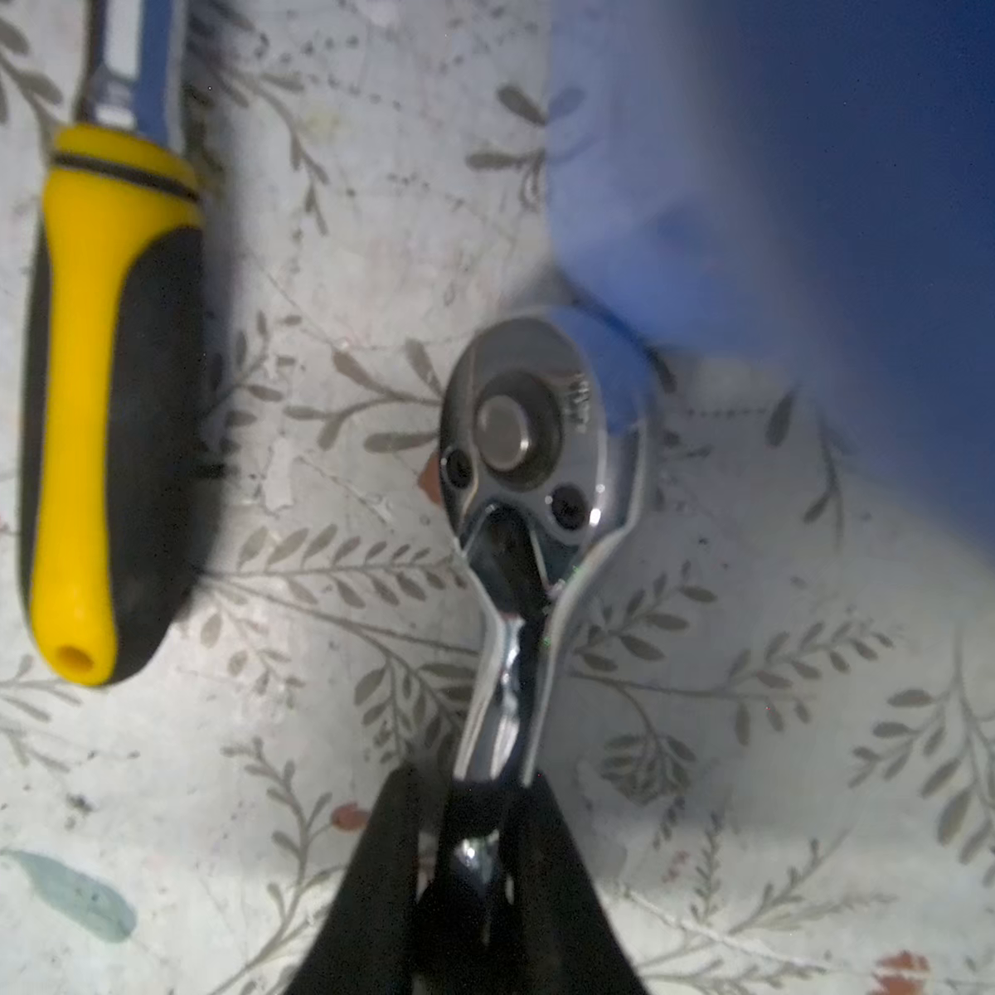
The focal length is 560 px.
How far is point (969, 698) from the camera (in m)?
0.096
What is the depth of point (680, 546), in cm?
8.9
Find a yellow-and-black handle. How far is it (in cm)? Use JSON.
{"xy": [107, 413], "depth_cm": 6.8}
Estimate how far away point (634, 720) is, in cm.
9.5
